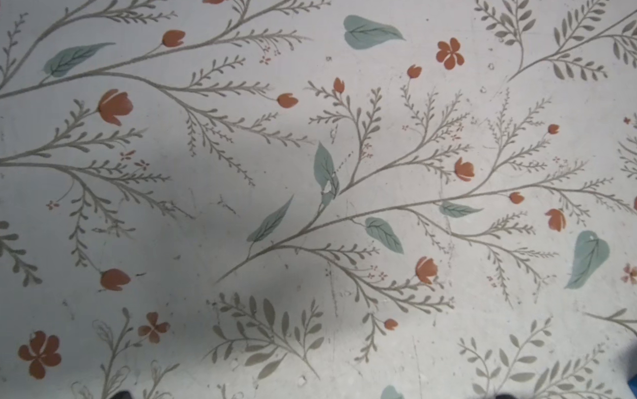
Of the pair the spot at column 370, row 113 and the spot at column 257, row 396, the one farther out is the spot at column 370, row 113.
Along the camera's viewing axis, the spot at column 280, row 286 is 15.8 cm out.
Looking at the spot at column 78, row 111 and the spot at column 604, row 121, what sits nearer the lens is the spot at column 78, row 111.
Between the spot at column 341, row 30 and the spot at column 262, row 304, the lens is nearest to the spot at column 262, row 304.
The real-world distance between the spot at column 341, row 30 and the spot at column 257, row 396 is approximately 17.3 cm.
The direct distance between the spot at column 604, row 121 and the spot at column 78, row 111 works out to 27.4 cm.
